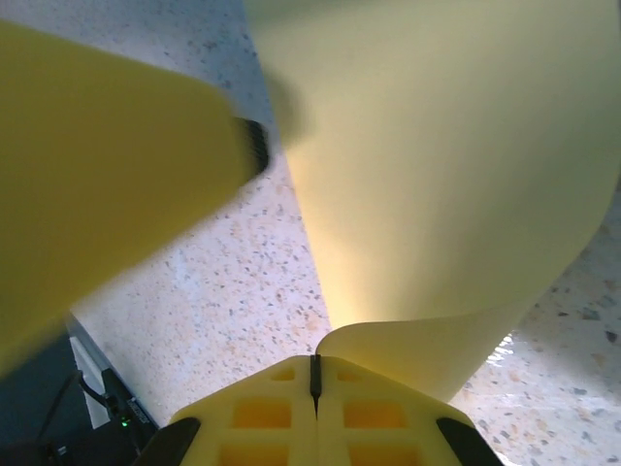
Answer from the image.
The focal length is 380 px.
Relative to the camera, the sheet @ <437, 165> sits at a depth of 10 centimeters.
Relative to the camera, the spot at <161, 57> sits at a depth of 19 centimeters.
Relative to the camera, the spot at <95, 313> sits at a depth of 44 centimeters.
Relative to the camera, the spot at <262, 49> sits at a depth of 14 centimeters.
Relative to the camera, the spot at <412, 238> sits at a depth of 11 centimeters.
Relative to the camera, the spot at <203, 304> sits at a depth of 22 centimeters.
